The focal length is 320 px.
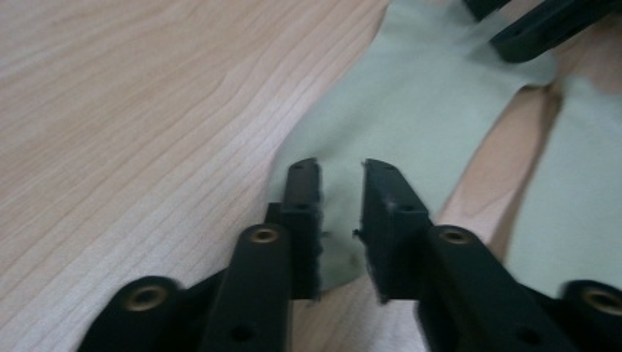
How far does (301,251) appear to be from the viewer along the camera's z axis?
0.260ft

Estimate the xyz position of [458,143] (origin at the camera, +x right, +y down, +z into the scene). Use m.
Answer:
(0.070, -0.015, 0.148)

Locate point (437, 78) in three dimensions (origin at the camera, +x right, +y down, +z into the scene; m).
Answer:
(0.066, -0.050, 0.164)

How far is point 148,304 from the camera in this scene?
0.059m

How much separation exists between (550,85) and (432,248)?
0.159m

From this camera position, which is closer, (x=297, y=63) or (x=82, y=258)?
(x=82, y=258)

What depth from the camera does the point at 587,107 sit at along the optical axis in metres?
0.156

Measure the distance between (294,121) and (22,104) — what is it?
0.411ft

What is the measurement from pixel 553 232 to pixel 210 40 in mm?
187

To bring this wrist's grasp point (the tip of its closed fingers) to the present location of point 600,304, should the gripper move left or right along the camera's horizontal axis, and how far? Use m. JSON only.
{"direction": "right", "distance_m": 0.043}

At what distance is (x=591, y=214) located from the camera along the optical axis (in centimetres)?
13.2

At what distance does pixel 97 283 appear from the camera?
0.111m

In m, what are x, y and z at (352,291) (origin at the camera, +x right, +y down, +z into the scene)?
(0.015, 0.041, 0.112)

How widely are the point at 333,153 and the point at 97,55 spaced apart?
13.5 centimetres

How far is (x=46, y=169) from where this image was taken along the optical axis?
131 millimetres

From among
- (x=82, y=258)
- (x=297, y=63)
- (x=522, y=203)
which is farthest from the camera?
(x=297, y=63)

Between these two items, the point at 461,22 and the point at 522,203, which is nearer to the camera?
the point at 522,203

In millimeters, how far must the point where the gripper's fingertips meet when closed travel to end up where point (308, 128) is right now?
42

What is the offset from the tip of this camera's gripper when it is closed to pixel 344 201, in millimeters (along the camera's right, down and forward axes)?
(2, 3, 1)

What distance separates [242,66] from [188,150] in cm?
5.5

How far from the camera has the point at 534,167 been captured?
145 mm

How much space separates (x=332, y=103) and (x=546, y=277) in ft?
0.373

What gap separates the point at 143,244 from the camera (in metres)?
0.119

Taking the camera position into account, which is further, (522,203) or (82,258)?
(522,203)

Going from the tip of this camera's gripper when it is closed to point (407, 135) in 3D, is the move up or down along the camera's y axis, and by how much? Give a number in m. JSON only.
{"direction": "up", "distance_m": 0.025}

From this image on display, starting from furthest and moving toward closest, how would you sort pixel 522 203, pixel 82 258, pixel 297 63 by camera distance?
1. pixel 297 63
2. pixel 522 203
3. pixel 82 258

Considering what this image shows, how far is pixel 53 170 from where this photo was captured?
131mm
